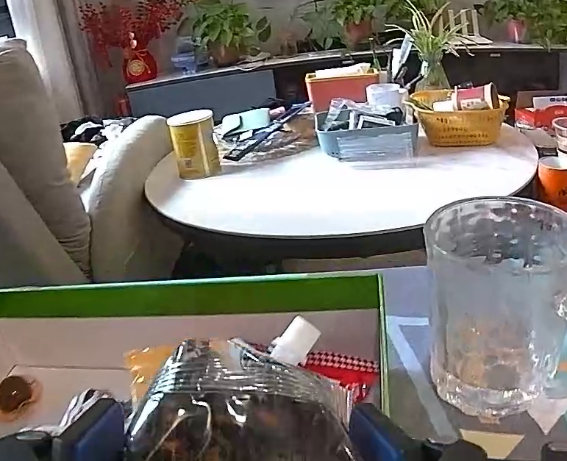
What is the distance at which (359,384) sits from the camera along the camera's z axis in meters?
0.29

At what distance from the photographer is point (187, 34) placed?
2.42m

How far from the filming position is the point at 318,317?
0.32 m

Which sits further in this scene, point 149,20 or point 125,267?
point 149,20

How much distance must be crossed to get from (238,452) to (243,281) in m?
0.21

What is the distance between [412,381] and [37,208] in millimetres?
608

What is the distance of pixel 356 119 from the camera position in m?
1.00

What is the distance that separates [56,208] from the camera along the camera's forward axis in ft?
2.48

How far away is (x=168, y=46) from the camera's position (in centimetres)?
246.4

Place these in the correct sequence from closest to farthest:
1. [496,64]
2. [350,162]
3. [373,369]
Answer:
[373,369] → [350,162] → [496,64]

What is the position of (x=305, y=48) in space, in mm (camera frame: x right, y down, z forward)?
(112, -855, 2462)

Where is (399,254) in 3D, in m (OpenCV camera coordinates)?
(0.164, 0.032, 0.760)

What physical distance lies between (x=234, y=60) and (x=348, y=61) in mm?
521

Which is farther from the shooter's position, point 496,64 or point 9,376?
point 496,64

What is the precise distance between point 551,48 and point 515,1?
28.1cm

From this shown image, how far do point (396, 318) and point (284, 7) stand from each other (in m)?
2.33

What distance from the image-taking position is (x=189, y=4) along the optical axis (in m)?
2.37

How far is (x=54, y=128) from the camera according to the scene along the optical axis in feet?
2.35

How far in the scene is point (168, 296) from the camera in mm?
329

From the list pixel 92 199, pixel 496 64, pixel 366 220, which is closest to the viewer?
pixel 366 220

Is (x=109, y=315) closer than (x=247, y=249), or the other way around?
(x=109, y=315)

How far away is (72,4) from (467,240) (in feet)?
8.25

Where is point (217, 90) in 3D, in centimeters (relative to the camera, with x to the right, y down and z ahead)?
(-29.2, -64.0, 241.1)
